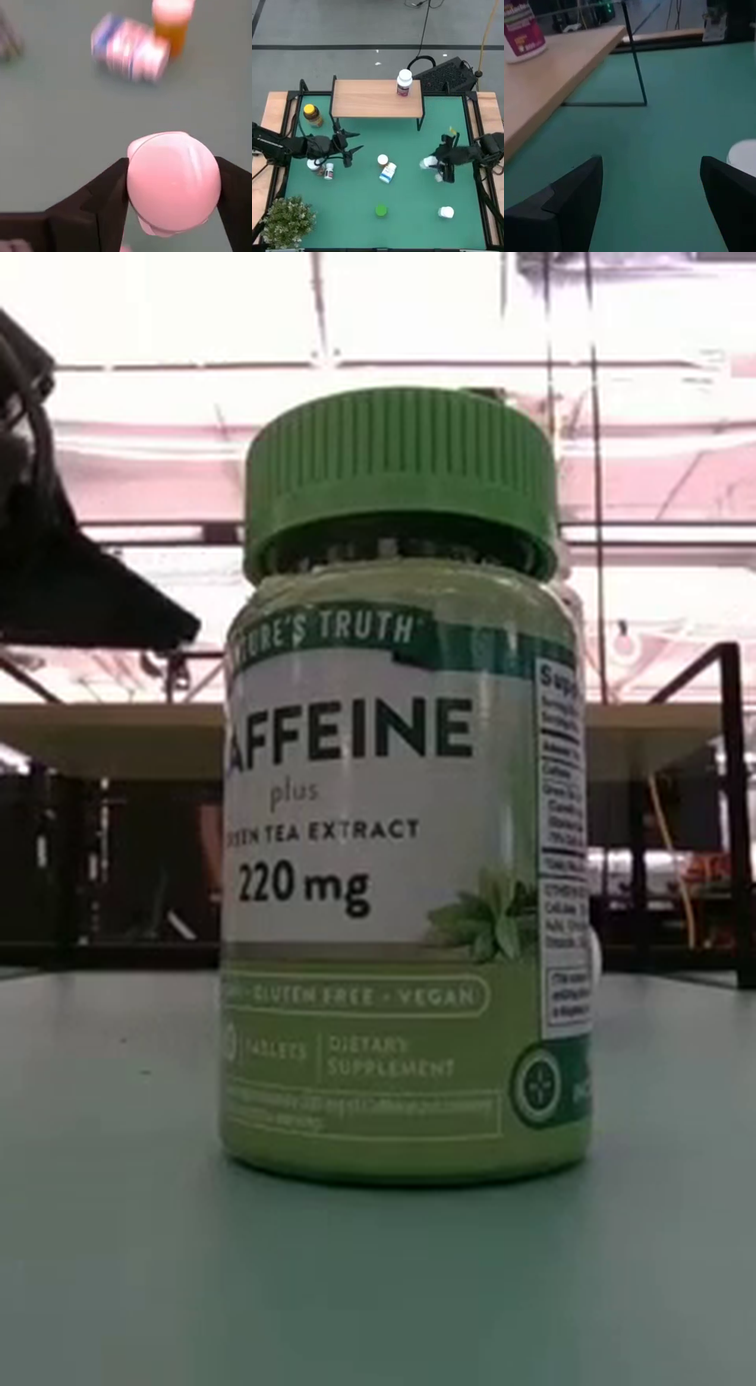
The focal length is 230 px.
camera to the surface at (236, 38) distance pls Around 29.0 centimetres
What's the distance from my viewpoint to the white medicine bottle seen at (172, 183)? Around 8.7 centimetres
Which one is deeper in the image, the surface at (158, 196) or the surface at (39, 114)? The surface at (39, 114)
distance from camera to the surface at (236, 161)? Around 22.7 centimetres
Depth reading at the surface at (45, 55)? Around 30.0 centimetres
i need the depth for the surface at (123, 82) Around 27.5 centimetres
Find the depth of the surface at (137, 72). Around 26.1 centimetres
